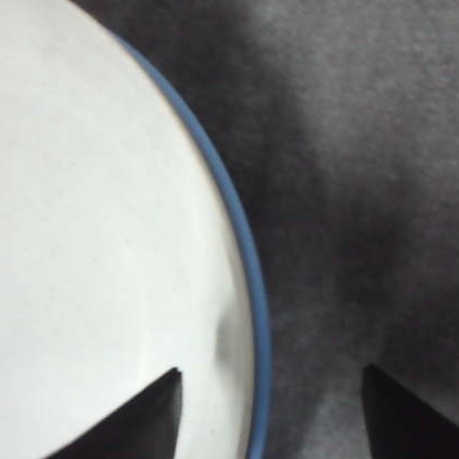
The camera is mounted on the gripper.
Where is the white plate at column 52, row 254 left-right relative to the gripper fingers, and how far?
67 millimetres left to line up with the white plate at column 52, row 254.
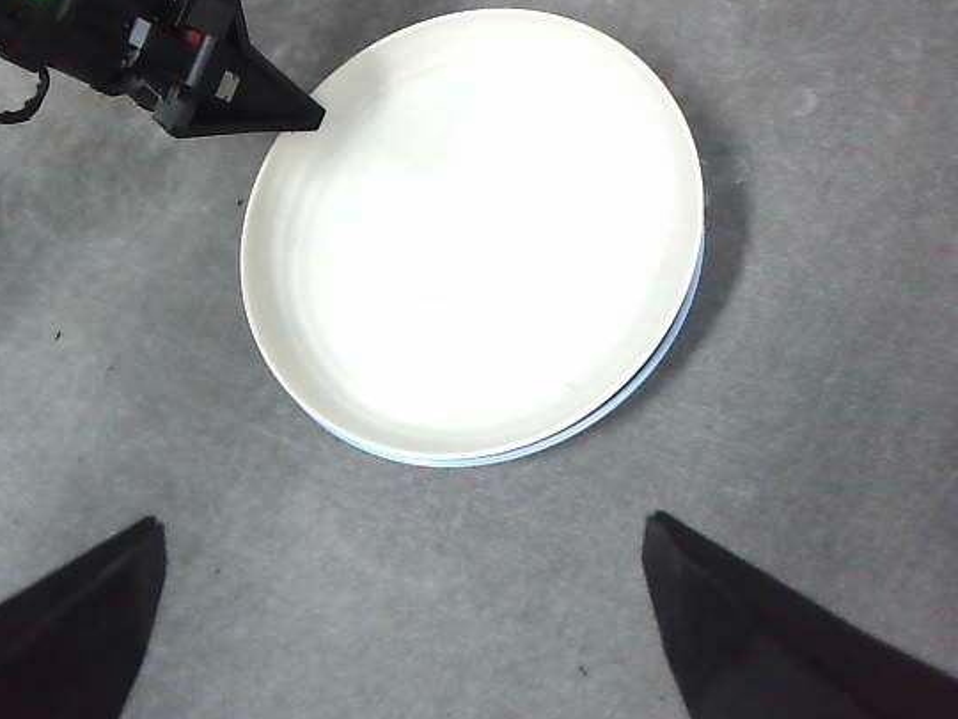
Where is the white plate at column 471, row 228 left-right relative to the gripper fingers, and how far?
31 millimetres right to line up with the white plate at column 471, row 228.
